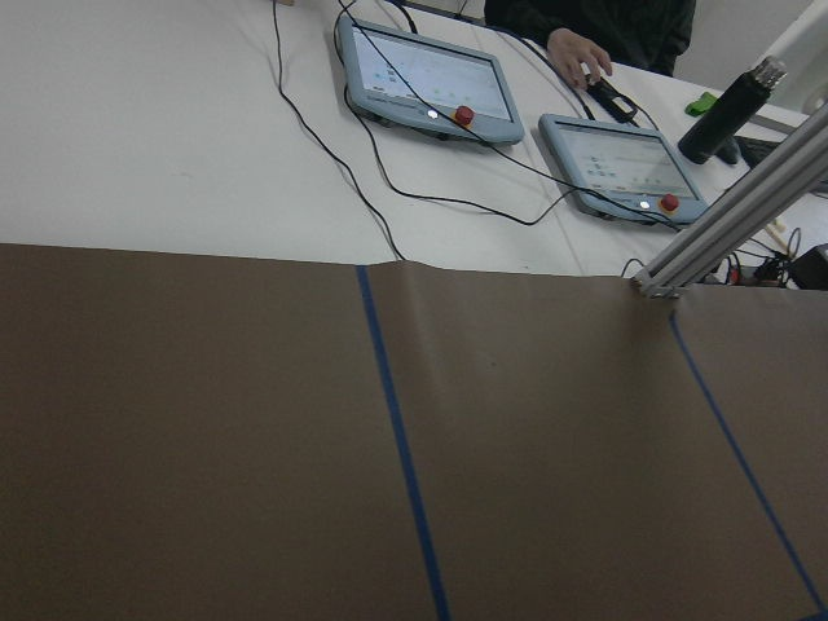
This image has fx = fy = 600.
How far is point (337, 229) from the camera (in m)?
0.759
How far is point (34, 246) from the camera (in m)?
0.484
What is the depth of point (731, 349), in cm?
76.2
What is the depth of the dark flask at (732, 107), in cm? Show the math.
Actual size ≈ 6.5 cm
Endpoints: (722, 97), (746, 121)
Apparent size = √((746 − 722)² + (121 − 97)²) = 34 px
Distance = focal length × actual size / apparent size = 600 × 6.5 / 34 = 114.7 cm
